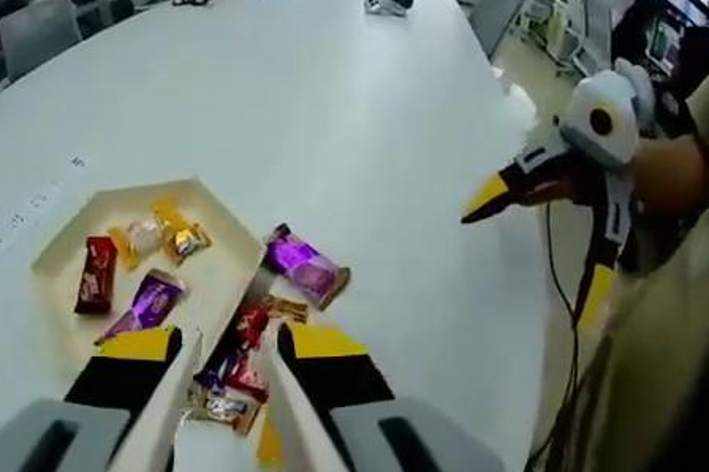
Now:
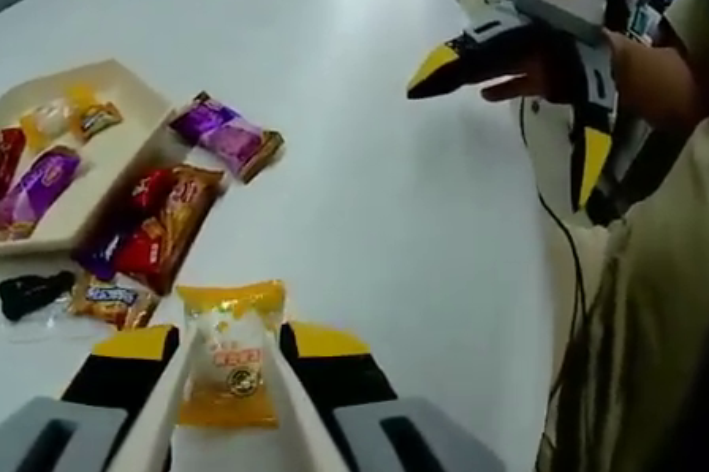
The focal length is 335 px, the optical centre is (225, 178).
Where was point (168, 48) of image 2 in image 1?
[237, 152]
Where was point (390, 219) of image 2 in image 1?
[427, 338]
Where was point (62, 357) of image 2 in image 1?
[186, 449]
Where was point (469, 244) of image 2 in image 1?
[483, 353]
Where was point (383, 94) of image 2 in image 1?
[430, 212]
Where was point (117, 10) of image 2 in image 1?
[175, 88]
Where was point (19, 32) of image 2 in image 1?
[73, 99]
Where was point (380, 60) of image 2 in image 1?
[427, 170]
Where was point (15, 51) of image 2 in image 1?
[73, 126]
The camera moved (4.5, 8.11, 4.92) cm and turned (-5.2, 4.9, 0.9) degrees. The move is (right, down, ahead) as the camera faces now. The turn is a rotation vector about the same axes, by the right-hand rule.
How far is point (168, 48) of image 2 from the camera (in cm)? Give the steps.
Match in image 1: (237, 152)
Lens distortion: too large to triangulate
Estimated depth ≈ 36.5 cm
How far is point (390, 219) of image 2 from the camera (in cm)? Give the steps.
Match in image 1: (427, 338)
Lens distortion: too large to triangulate
Estimated depth ≈ 18.5 cm
